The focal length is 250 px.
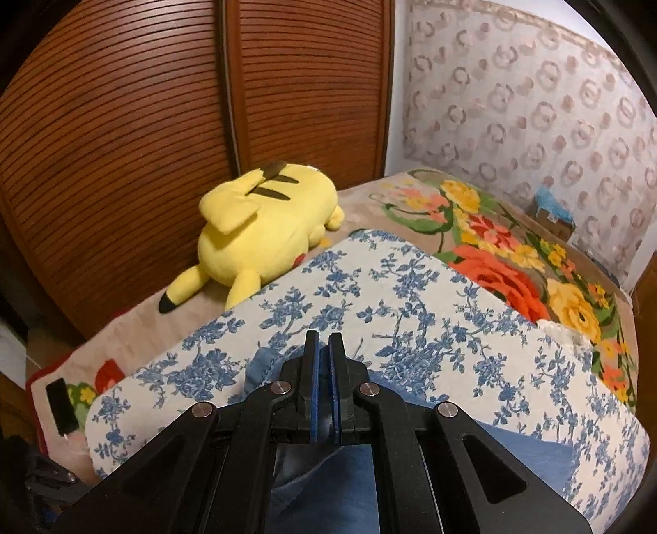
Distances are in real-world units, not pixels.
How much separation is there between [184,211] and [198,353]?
0.560 meters

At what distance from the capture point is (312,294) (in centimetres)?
27.5

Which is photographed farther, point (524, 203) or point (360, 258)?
point (524, 203)

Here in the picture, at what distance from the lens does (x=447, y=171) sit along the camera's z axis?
5.653ft

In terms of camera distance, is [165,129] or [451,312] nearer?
[451,312]

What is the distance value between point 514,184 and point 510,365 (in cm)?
180.9

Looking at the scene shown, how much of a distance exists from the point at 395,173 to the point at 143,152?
206.2 centimetres

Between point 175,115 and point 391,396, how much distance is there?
71.0cm

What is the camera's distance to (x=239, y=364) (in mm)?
215

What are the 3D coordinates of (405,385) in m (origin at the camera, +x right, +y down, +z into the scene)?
(0.073, 0.099, 0.198)

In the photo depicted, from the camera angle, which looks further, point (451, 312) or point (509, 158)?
point (509, 158)

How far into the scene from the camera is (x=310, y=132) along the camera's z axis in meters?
0.759

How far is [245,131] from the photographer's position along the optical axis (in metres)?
0.600

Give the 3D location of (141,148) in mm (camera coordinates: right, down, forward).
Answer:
(-444, -304, 453)

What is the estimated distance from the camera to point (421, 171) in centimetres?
114.1

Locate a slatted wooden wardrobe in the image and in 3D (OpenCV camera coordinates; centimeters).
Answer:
(164, 123), at (-39.1, -37.0, 46.2)

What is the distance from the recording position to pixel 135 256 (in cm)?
57.9

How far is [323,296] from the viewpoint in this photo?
273 mm

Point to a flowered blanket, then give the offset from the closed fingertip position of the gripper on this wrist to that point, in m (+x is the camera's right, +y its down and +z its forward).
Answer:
[513, 263], offset (0.685, -0.068, 0.584)

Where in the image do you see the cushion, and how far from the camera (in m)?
[411, 296], 0.269 m
